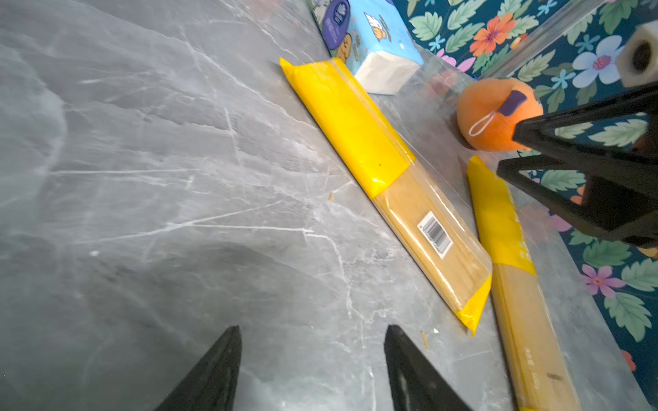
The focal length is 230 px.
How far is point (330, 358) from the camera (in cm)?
15.5
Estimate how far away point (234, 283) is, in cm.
14.5
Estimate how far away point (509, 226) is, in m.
0.303
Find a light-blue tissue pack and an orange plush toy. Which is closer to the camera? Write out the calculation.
Light-blue tissue pack: at (366, 36), depth ≈ 24.7 cm
Orange plush toy: at (497, 101), depth ≈ 32.7 cm
Comparison: 24.7 < 32.7
Answer: light-blue tissue pack
